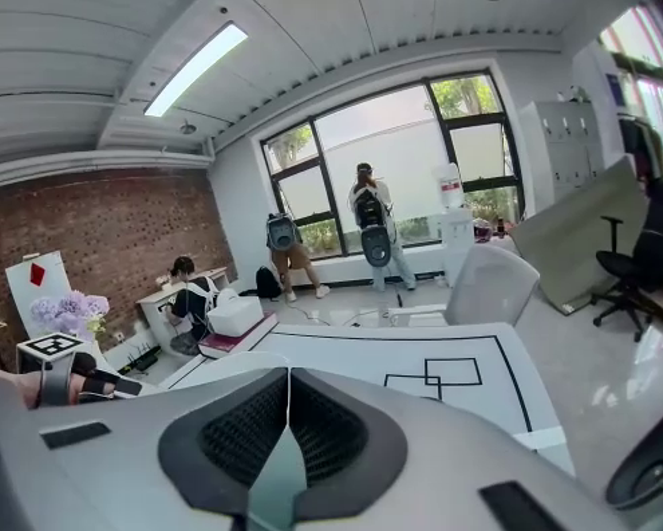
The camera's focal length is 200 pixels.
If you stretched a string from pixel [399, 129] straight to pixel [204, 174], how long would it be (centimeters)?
About 333.7 cm.
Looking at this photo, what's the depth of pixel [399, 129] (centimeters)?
About 248.0 cm.
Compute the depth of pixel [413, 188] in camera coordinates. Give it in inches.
About 105.6 in.
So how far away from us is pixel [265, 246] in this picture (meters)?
About 3.305 m.
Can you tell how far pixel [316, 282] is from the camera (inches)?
About 111.3 in.
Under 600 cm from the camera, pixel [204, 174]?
Yes.
